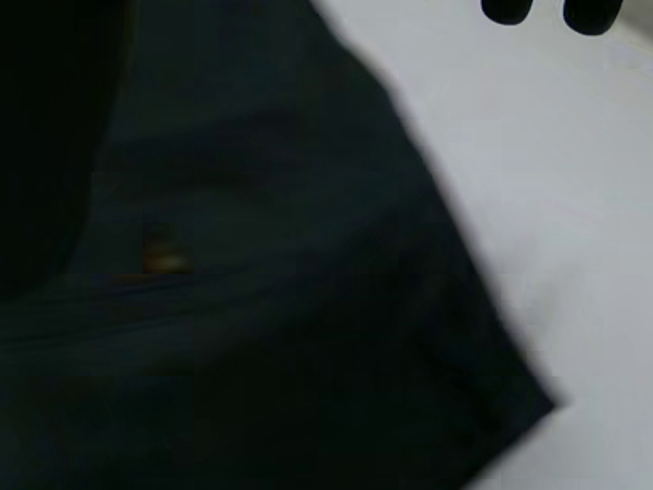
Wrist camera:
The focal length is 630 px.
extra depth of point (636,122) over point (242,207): 7.4 in
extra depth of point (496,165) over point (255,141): 2.1 in
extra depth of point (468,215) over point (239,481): 4.9 in
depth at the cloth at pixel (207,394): 8.7 in
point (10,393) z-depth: 8.1 in
